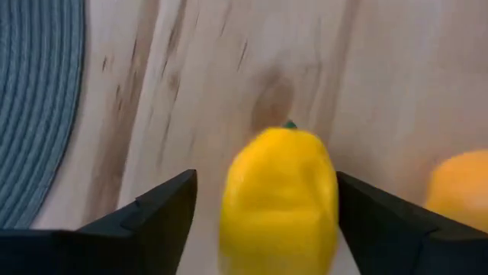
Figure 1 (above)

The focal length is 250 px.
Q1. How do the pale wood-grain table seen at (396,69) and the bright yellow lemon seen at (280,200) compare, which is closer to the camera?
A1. bright yellow lemon

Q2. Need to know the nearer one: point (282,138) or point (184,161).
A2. point (282,138)

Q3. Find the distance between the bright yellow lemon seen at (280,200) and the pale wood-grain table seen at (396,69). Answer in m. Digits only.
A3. 0.088

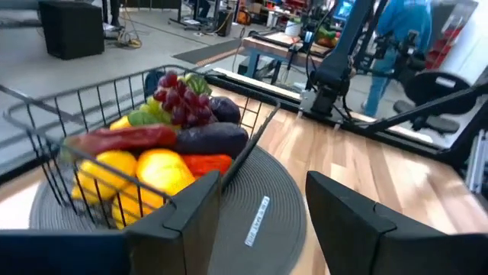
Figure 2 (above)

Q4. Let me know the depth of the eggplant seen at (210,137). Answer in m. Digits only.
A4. 0.320

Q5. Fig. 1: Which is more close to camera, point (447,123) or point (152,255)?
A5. point (152,255)

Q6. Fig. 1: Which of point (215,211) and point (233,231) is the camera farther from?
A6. point (215,211)

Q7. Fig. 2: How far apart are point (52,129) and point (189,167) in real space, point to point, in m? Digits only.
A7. 1.964

